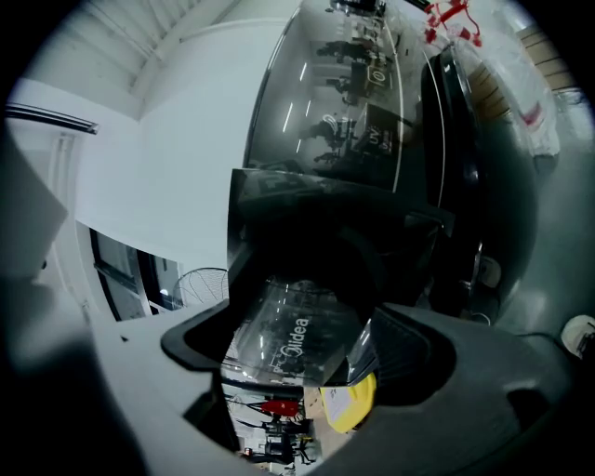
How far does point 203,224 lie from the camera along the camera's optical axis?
0.866 m

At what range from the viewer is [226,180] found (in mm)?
821

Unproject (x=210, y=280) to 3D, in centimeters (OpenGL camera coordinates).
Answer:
(-65.1, -33.6, -90.6)

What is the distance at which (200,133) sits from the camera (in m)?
0.730

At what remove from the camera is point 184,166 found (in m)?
0.768

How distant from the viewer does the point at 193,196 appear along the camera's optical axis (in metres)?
0.821

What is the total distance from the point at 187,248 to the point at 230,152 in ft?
2.499

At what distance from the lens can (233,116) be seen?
730mm

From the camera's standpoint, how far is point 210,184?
32.13 inches

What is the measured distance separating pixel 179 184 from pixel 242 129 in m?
0.582

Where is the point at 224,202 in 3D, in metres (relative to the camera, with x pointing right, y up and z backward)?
(-0.492, 0.216, -0.849)

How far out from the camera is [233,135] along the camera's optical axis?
0.760 metres

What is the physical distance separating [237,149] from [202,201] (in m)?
0.422

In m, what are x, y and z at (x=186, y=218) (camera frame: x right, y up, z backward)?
(-0.810, 0.114, -0.847)

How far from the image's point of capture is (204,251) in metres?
0.904
